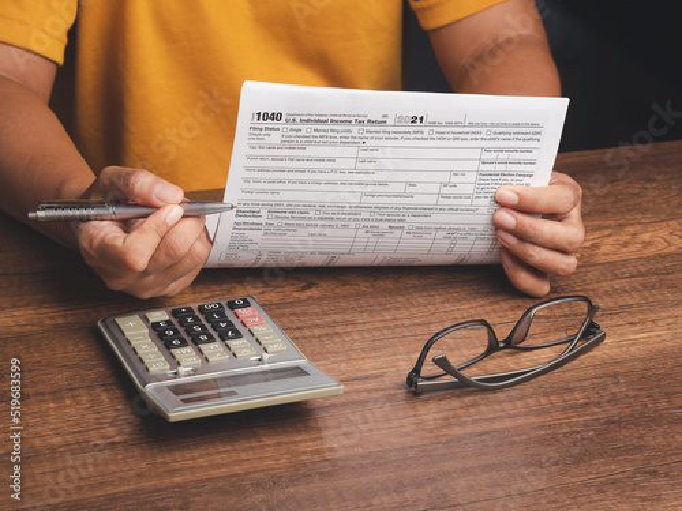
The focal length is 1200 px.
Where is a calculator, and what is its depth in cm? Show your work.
Pixel: (213, 359)
Endpoints: (107, 339), (341, 386)
Apparent size = √((341 − 107)² + (386 − 339)²) = 239 px
Real size ≈ 13.5 cm
Distance = focal length × real size / apparent size = 1200 × 13.5 / 239 = 67.8 cm
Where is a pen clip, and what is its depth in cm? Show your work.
Pixel: (70, 203)
Endpoints: (38, 205), (108, 203)
Apparent size = √((108 − 38)² + (205 − 203)²) = 70 px
Real size ≈ 4.2 cm
Distance = focal length × real size / apparent size = 1200 × 4.2 / 70 = 72.0 cm
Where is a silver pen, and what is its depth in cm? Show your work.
Pixel: (113, 211)
Endpoints: (29, 211), (233, 206)
Apparent size = √((233 − 29)² + (211 − 206)²) = 204 px
Real size ≈ 12.3 cm
Distance = focal length × real size / apparent size = 1200 × 12.3 / 204 = 72.4 cm
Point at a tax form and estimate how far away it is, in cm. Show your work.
Pixel: (375, 175)
Endpoints: (225, 196), (555, 150)
Apparent size = √((555 − 225)² + (196 − 150)²) = 333 px
Real size ≈ 21.3 cm
Distance = focal length × real size / apparent size = 1200 × 21.3 / 333 = 76.8 cm
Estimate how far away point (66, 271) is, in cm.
80.6
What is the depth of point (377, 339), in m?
0.74
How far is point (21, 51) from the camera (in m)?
0.93
